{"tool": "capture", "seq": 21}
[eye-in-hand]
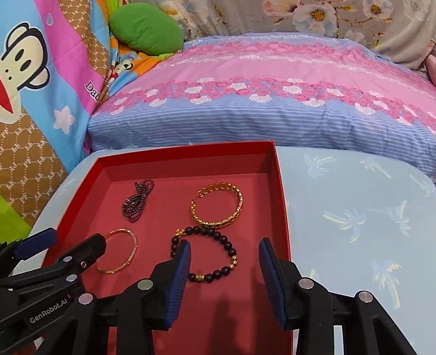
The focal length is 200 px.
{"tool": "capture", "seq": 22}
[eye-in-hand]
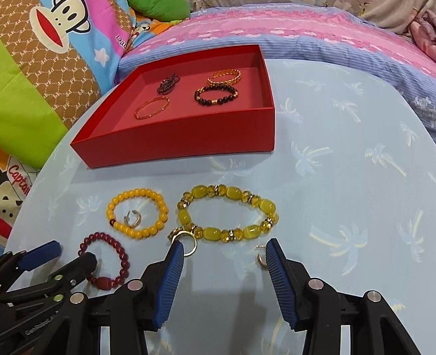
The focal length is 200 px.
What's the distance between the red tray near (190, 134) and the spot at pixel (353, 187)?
15.9 cm.
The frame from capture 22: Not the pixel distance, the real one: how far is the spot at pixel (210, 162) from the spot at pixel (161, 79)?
27.6 cm.
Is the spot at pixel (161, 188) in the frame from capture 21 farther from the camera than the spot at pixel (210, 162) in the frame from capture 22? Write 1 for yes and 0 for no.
1
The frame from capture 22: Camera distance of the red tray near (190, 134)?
18.9 cm.
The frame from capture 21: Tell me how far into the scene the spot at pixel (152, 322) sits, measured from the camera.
6.0 cm.
